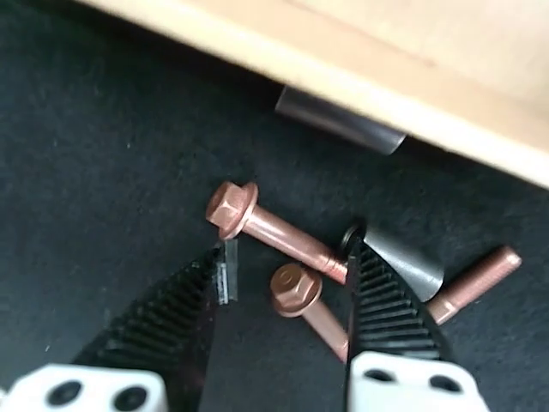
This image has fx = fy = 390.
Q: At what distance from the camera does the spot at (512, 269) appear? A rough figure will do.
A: About 0.12 m.
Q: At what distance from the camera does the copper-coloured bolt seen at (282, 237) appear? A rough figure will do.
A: About 0.13 m.
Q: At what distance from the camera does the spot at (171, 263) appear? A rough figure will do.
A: About 0.15 m.
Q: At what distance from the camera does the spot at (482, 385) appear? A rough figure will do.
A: About 0.16 m.
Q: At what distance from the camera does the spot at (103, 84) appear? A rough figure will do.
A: About 0.12 m.
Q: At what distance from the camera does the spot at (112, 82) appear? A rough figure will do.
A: About 0.12 m.
